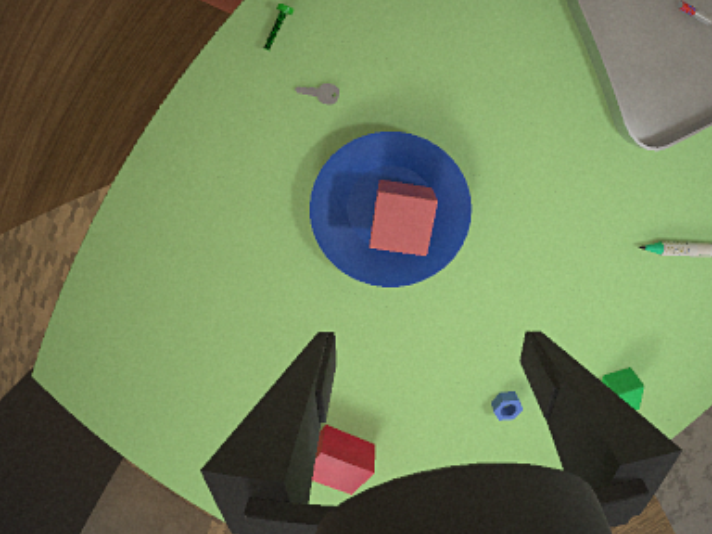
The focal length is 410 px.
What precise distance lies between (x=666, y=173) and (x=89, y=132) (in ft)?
3.27

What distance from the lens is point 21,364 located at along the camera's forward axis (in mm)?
1492

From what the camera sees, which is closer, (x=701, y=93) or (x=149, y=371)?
(x=701, y=93)

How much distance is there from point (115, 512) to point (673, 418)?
2080mm

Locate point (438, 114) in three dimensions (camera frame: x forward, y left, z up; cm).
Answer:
(32.9, -7.0, 13.2)

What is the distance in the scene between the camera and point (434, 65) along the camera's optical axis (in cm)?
31.2

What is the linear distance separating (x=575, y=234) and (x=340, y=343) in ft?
0.89

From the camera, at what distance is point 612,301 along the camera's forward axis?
387 millimetres

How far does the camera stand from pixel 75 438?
1.41 m

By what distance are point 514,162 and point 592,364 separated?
0.27 metres

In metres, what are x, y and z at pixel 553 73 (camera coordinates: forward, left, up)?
(0.302, -0.173, 0.173)

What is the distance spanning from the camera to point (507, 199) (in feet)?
1.16

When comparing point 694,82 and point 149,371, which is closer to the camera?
point 694,82

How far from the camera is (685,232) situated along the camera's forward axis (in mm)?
347

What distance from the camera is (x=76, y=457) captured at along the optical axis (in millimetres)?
1353

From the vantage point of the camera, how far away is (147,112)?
891mm
